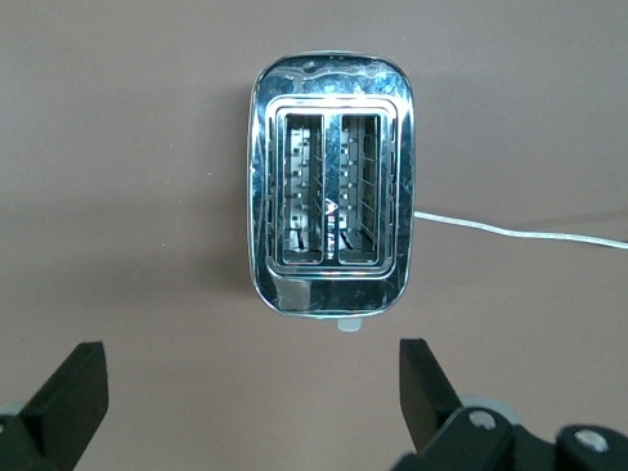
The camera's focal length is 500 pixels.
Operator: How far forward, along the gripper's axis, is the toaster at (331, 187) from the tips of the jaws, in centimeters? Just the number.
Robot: 29.9
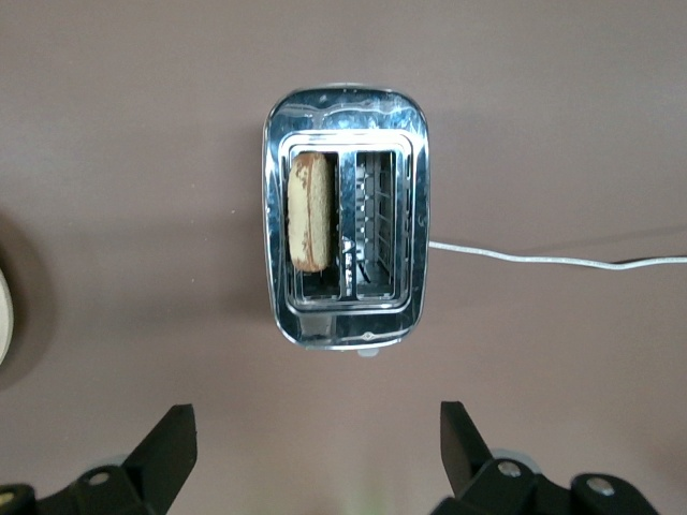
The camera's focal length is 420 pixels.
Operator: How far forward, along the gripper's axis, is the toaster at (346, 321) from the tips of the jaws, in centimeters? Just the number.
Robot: 23.5
